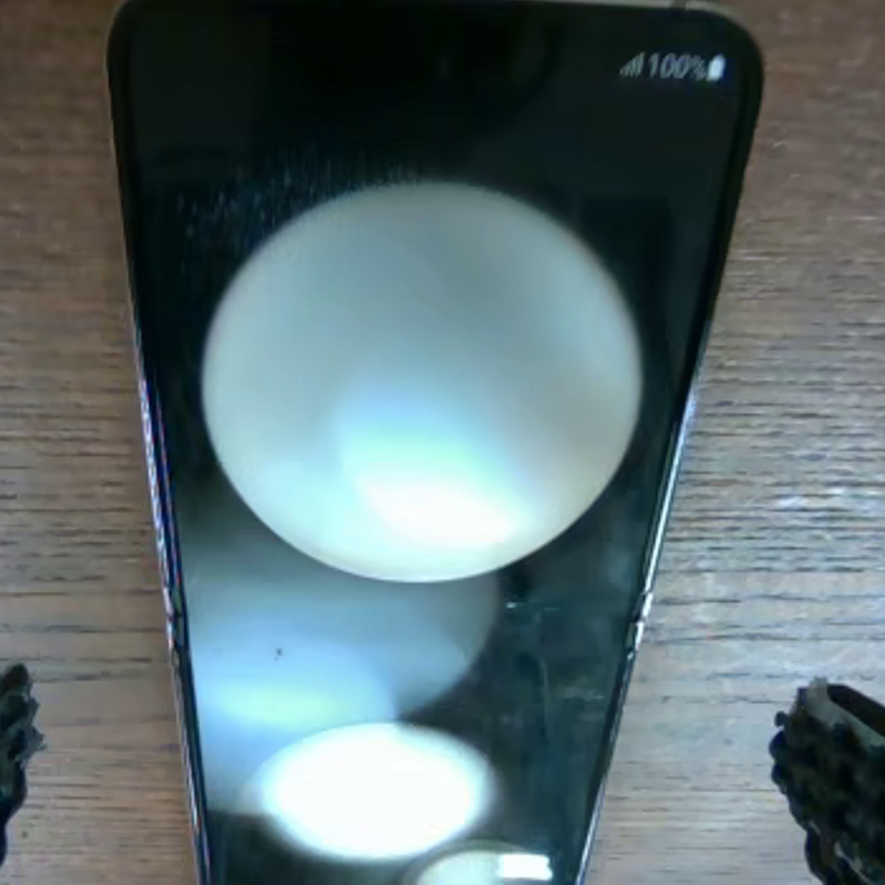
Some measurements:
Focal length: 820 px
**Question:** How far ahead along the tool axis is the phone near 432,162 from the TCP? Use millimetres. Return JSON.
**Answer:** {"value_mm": 24}

